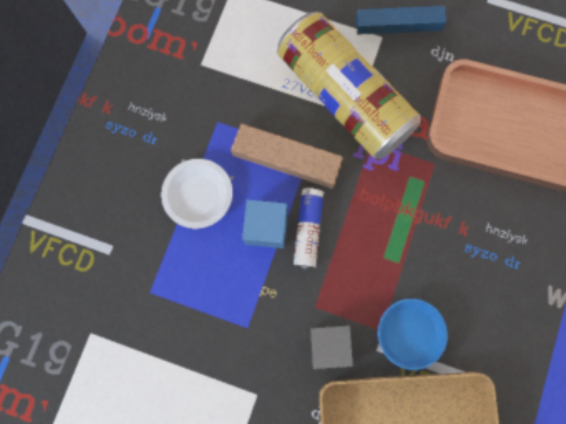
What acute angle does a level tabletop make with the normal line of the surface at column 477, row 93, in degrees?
90°.
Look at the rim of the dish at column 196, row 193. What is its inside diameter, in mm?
51 mm.
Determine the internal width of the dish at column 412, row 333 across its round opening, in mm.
53 mm.
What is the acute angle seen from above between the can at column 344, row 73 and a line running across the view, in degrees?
49°.
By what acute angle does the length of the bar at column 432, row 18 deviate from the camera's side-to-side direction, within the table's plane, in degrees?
2°.
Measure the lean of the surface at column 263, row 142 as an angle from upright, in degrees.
90°.
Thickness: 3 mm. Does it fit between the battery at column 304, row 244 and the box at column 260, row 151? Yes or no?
Yes.
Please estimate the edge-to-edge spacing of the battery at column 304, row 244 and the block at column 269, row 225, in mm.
10 mm.
